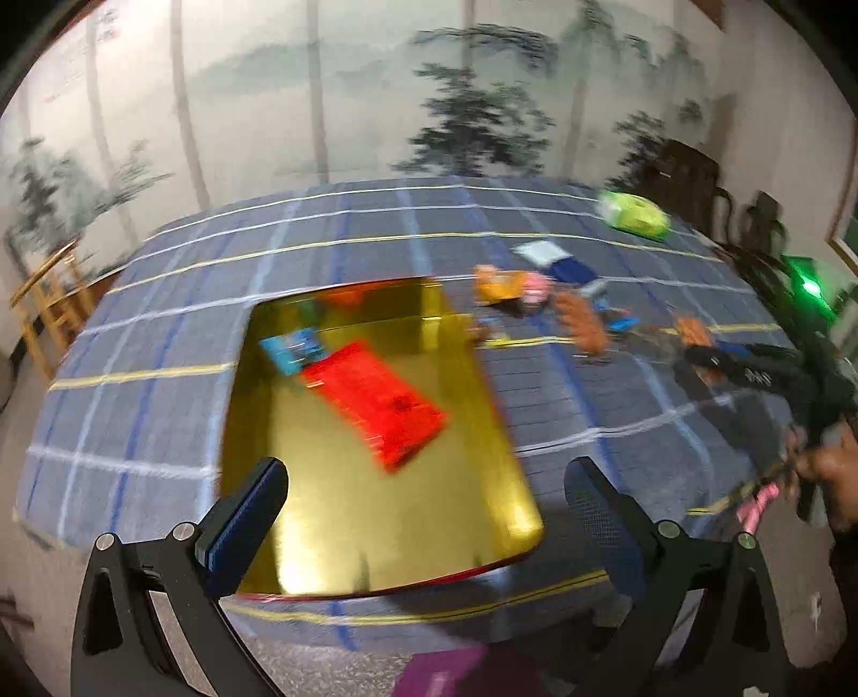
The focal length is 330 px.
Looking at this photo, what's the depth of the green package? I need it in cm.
48.9 cm
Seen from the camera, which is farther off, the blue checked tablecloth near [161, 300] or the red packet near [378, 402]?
The blue checked tablecloth
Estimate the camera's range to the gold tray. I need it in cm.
20.2 cm
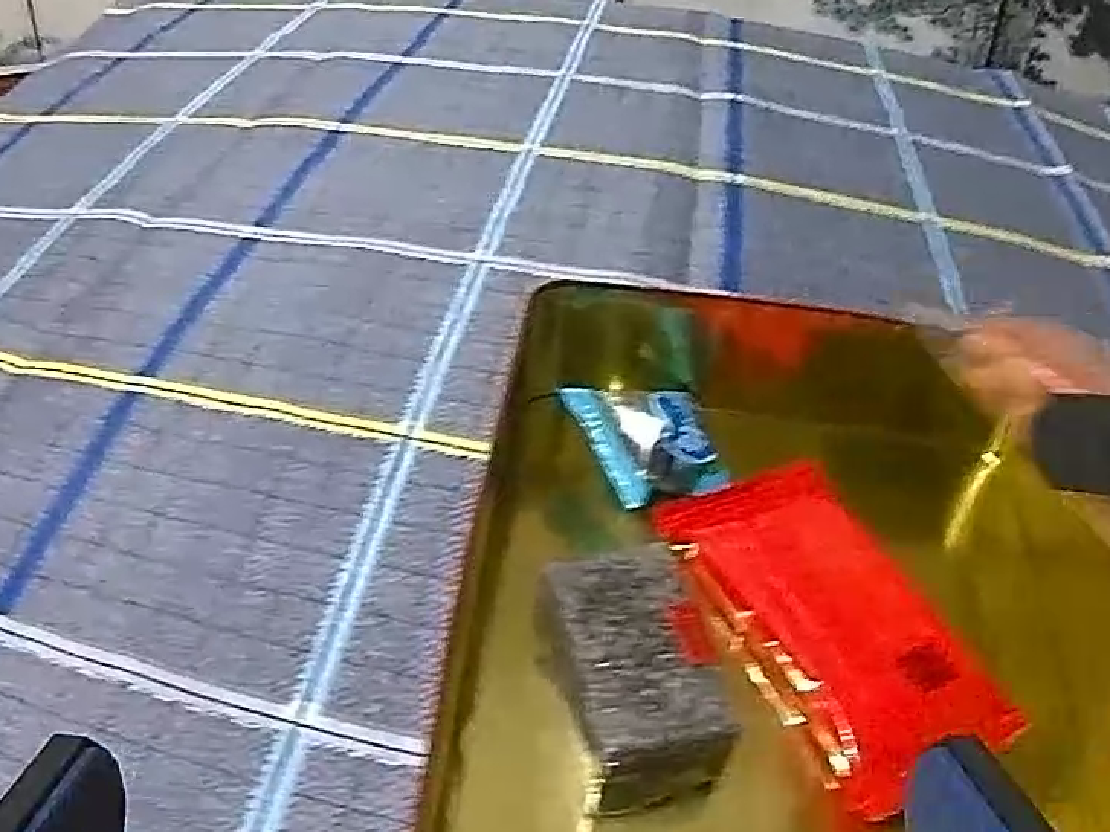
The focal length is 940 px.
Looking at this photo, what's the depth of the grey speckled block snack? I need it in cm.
21.6 cm
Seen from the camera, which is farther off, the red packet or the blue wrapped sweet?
The blue wrapped sweet
